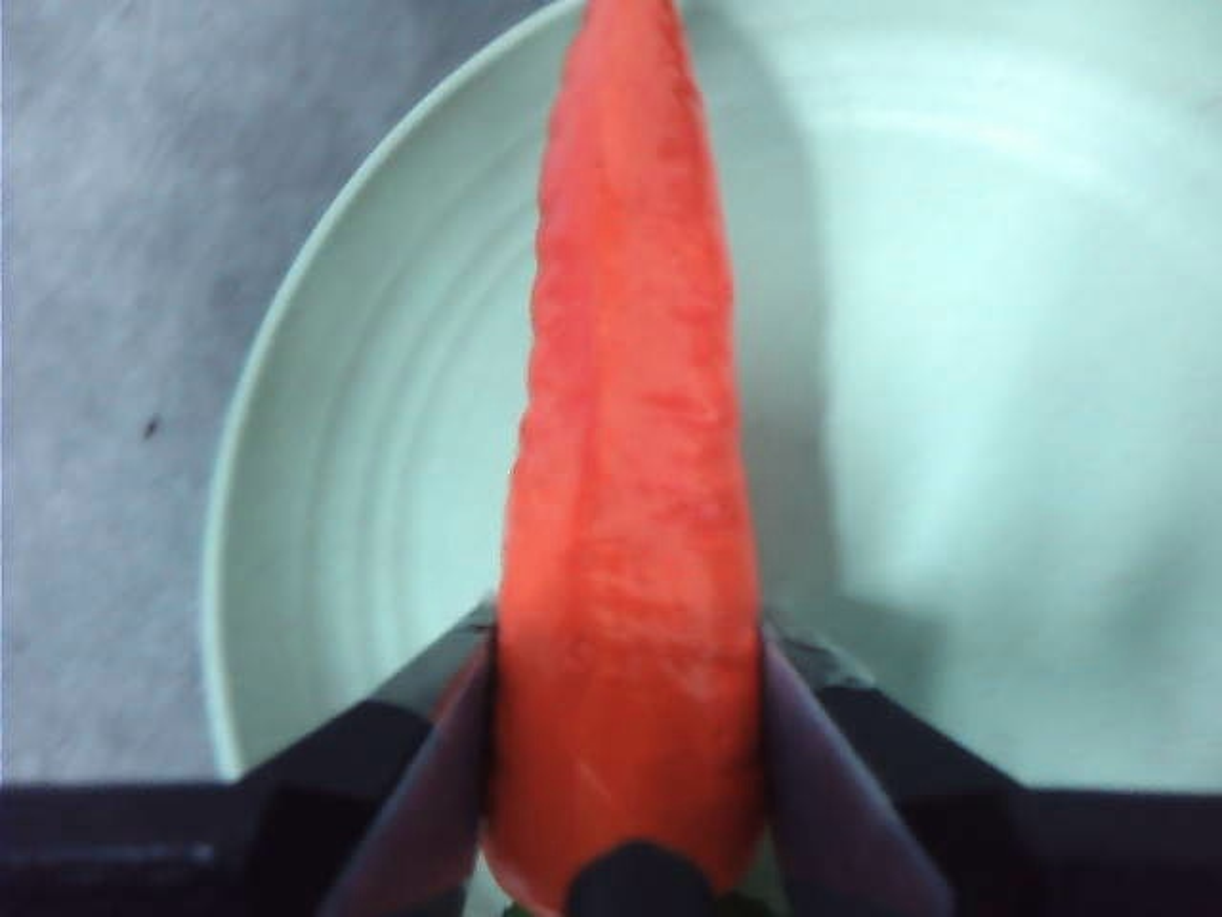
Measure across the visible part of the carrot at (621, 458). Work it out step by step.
Actual size ≈ 3.2 cm
Endpoints: (516, 458), (739, 458)
Apparent size = 739 − 516 = 223 px
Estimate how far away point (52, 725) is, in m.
0.182
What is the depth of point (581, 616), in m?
0.106
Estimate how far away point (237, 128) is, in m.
0.207
